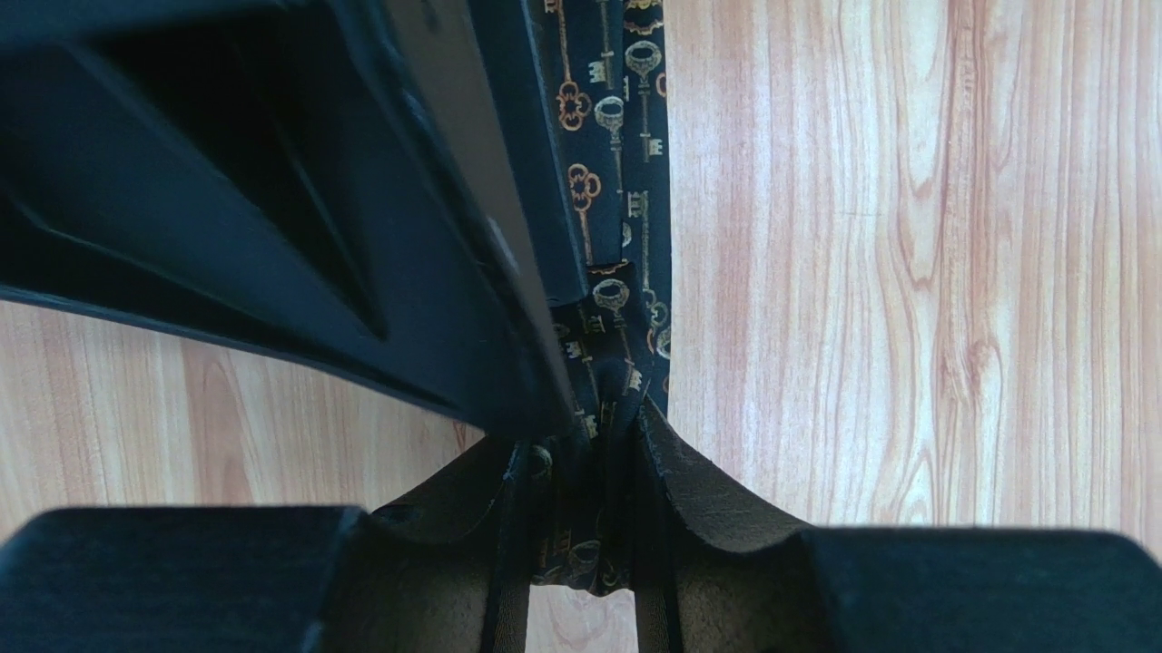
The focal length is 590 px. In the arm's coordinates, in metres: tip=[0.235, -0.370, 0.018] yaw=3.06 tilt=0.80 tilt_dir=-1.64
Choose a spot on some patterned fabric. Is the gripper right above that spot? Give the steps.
Patterned fabric: pixel (599, 33)
Where the gripper would land: (586, 407)
Offset right in the picture ≈ 0.002 m
Offset up in the picture ≈ 0.089 m
Picture right, in the arm's axes = (cos(yaw), sin(yaw)) = (cos(3.06), sin(3.06)) = (-0.997, 0.082)
Picture up, in the arm's axes = (-sin(yaw), cos(yaw)) = (-0.082, -0.997)
Move = offset right * picture right + offset up * picture up = 0.002 * (-0.997, 0.082) + 0.089 * (-0.082, -0.997) = (-0.009, -0.089) m
New position = tip + move = (0.235, -0.370) + (-0.009, -0.089) = (0.226, -0.459) m
Length of the move = sqrt((-0.009)^2 + (-0.089)^2) = 0.089 m
Lined up (within 0.02 m)? 0.089 >= 0.02, so no
